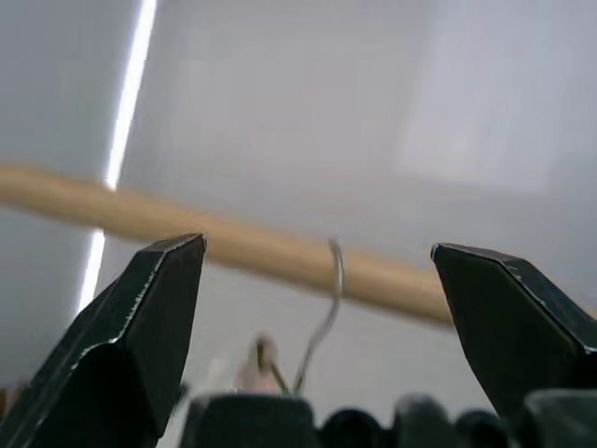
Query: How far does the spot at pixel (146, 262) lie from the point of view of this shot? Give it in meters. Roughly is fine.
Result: approx. 0.07m
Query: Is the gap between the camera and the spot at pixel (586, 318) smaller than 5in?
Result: yes
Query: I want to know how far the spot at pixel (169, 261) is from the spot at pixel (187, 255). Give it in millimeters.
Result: approx. 12mm
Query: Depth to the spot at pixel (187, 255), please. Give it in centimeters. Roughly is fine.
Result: approx. 9cm
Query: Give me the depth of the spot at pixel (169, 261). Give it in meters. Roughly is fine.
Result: approx. 0.08m
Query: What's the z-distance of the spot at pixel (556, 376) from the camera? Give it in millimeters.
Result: approx. 62mm
